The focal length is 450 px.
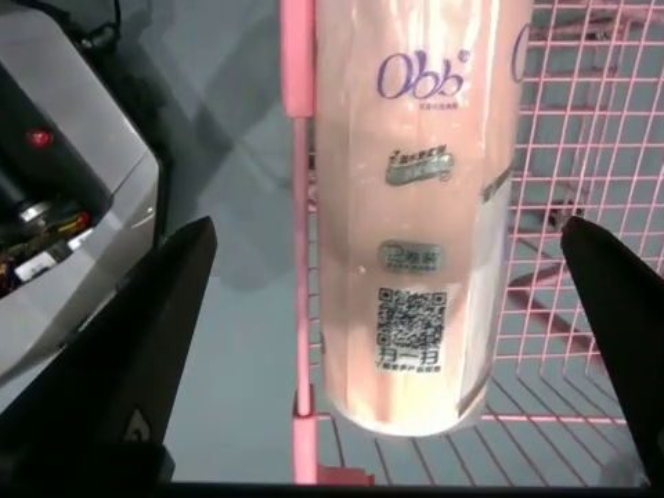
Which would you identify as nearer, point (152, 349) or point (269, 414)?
point (152, 349)

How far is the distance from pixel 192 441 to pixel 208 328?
0.33 meters

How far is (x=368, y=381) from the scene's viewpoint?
195mm

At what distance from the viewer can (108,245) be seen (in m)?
0.70

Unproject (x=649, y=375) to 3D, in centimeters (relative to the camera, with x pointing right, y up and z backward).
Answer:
(6.2, -2.5, -8.6)

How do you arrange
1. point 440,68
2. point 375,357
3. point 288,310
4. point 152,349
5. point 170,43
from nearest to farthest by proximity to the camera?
point 152,349
point 440,68
point 375,357
point 170,43
point 288,310

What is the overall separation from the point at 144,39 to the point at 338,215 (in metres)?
0.75

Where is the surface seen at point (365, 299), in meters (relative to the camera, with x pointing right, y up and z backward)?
(0.014, -0.021, -0.184)

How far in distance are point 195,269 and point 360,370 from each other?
0.341 feet

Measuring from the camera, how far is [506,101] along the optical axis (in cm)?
16.2

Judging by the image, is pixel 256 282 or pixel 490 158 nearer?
pixel 490 158

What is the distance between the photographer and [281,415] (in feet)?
3.62

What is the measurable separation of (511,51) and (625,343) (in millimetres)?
109

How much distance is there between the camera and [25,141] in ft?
2.11

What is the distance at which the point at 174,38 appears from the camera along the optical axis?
77.8cm

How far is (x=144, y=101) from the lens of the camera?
2.671 feet

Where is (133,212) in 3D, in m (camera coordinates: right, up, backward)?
(-0.294, 0.054, -0.688)

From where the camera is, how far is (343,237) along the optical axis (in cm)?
18.3

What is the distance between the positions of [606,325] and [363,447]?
3.627ft

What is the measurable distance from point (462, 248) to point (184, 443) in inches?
44.99

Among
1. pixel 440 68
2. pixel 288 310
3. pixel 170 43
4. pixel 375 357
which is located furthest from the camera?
pixel 288 310

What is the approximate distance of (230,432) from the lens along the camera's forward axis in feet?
3.66
